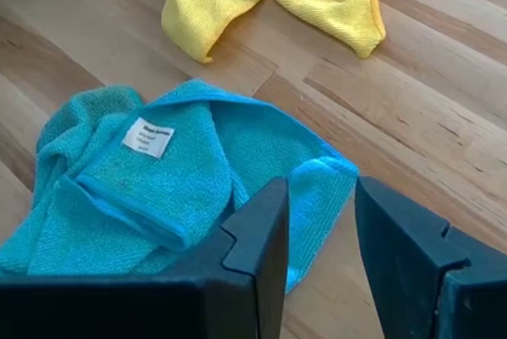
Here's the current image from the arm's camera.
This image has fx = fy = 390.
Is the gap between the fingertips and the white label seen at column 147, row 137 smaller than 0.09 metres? Nope
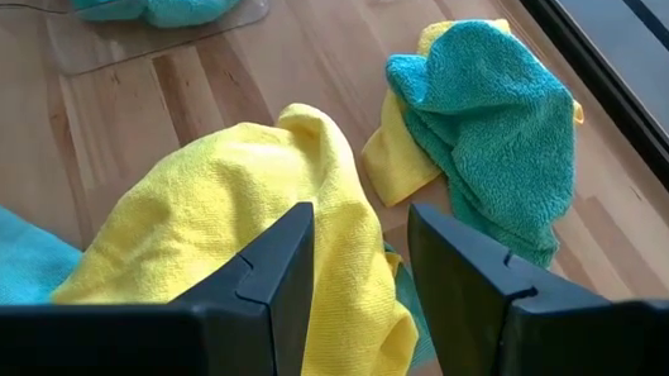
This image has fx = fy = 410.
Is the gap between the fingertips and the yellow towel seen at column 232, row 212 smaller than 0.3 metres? Yep
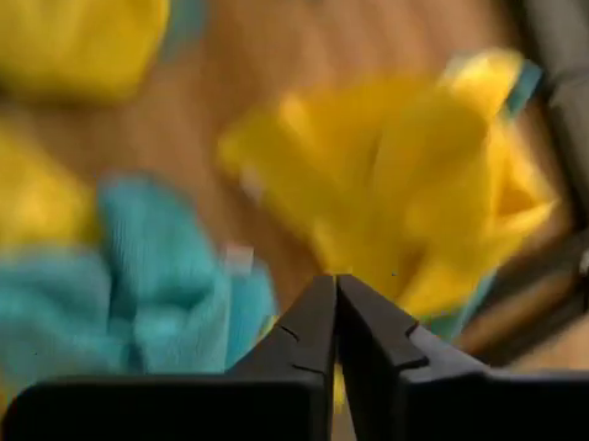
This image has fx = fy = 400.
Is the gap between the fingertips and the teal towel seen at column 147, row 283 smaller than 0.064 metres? Nope
